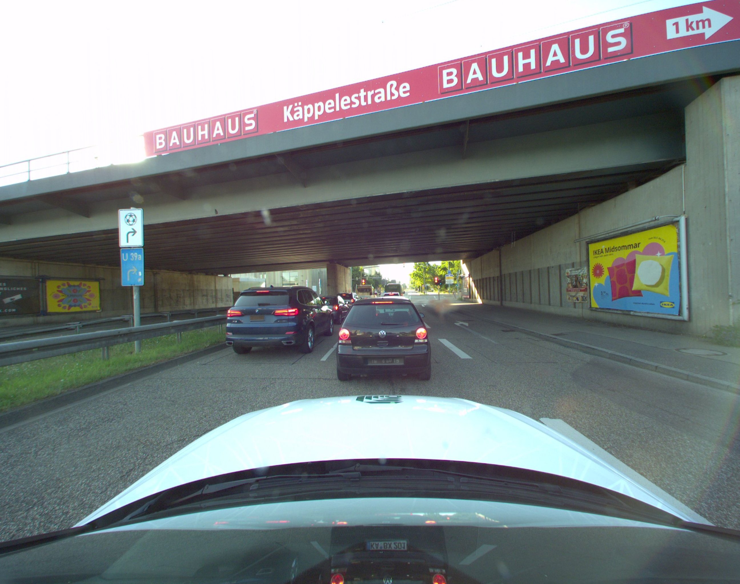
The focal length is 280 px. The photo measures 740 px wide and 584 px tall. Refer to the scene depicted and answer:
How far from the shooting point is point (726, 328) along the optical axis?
635 centimetres

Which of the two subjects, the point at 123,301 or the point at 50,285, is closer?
the point at 50,285

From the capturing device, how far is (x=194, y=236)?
15939 millimetres

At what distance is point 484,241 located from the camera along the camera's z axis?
21.1 m

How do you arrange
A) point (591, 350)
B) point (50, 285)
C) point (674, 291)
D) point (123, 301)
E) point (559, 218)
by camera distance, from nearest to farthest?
1. point (591, 350)
2. point (674, 291)
3. point (559, 218)
4. point (50, 285)
5. point (123, 301)

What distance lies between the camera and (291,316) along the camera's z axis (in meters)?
6.51

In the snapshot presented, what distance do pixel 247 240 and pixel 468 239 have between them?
1518cm

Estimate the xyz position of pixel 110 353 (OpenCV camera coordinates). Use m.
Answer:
(-6.65, 1.56, 6.95)

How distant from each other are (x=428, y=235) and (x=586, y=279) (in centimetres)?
899

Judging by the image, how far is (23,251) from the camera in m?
18.2

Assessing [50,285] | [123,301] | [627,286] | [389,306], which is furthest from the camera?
[123,301]

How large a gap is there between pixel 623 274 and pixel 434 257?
22.3 metres

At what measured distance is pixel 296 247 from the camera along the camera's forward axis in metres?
20.7

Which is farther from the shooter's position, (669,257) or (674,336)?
(669,257)

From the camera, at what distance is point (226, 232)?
608 inches

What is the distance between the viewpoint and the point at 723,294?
6528 millimetres

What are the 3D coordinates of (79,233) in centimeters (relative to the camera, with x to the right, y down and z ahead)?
(-1498, -285, 1401)

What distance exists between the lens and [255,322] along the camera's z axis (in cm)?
640

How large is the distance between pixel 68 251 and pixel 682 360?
29955mm

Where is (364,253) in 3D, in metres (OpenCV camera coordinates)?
(-0.97, -3.34, 25.36)

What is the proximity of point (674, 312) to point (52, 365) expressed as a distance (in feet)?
49.7

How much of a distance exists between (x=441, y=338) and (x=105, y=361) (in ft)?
27.9

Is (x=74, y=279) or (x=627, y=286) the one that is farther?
(x=74, y=279)
